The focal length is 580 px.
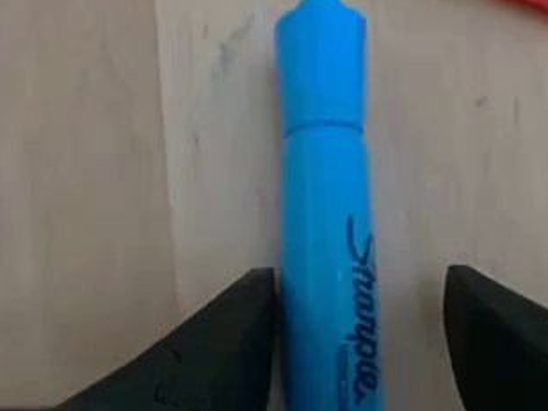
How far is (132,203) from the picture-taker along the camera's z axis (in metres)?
0.106

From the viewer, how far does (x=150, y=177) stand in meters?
0.107

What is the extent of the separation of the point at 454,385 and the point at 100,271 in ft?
0.217

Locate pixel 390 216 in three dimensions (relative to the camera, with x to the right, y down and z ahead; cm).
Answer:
(2.2, 0.2, 10.8)

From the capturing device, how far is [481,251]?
0.108 metres

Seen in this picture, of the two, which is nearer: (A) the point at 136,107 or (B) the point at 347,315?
(B) the point at 347,315

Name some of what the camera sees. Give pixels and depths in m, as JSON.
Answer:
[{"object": "blue highlighter", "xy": [328, 207], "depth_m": 0.092}]

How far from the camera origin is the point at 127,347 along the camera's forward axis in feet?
0.330

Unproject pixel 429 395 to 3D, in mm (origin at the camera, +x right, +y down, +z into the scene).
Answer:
(28, 34, 102)

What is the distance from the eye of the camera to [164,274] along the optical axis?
0.340ft

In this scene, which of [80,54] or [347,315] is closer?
[347,315]

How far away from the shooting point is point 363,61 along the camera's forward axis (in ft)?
0.339

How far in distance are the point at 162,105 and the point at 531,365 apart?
0.251ft

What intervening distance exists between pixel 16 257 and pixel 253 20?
0.062 m

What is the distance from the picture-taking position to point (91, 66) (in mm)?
111

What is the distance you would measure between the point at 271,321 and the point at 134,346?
0.025m

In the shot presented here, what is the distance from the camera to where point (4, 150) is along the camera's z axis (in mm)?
107
